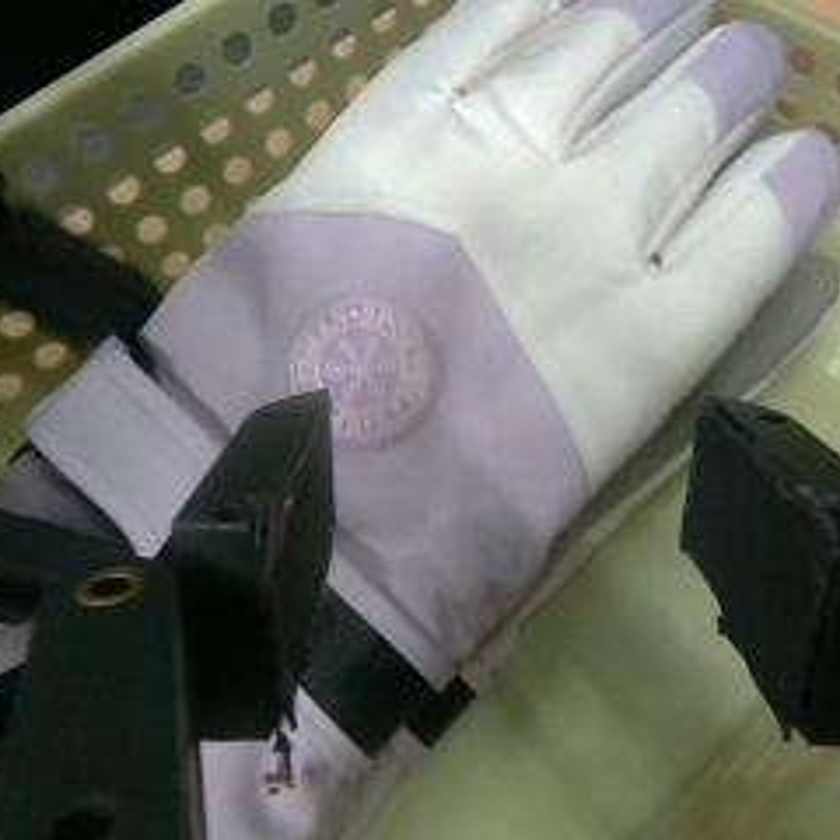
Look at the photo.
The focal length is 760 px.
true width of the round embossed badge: 1.1 in.
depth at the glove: 6.0 in.
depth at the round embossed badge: 5.7 in.
